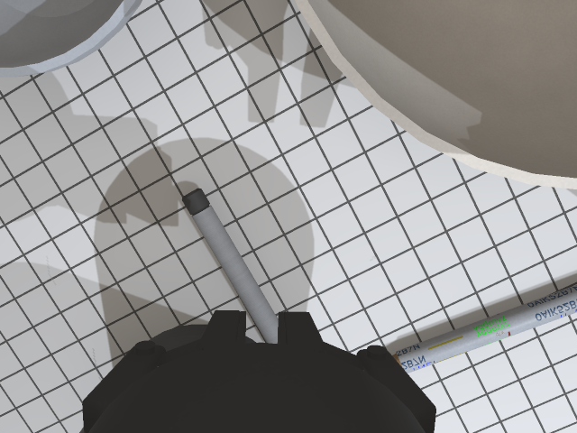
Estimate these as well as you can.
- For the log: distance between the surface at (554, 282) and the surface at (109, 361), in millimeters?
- 197 millimeters.
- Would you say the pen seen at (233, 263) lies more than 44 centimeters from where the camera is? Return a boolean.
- False
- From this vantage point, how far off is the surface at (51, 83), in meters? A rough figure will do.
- 0.19 meters.
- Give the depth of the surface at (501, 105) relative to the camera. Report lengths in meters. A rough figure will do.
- 0.17 meters.
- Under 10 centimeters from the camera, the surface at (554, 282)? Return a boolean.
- False
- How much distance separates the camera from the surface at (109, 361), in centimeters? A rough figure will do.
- 22 centimeters.
